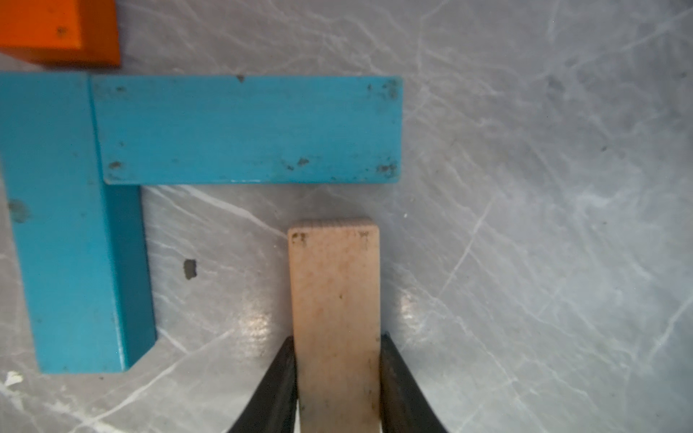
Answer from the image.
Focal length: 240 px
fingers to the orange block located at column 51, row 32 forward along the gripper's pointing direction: 2 cm
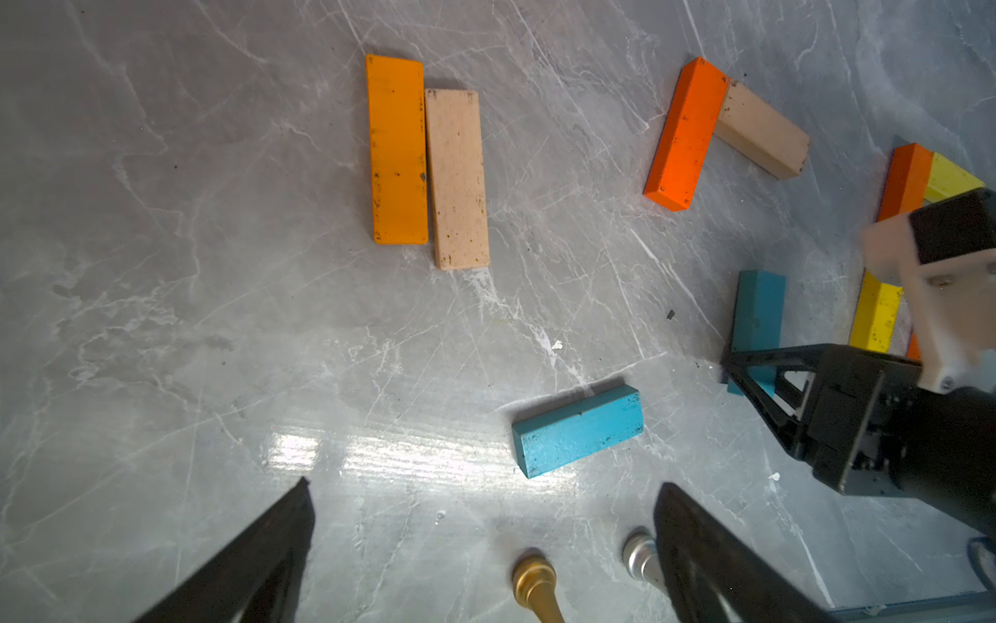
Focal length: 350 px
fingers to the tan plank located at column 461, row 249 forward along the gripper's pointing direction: 12 cm
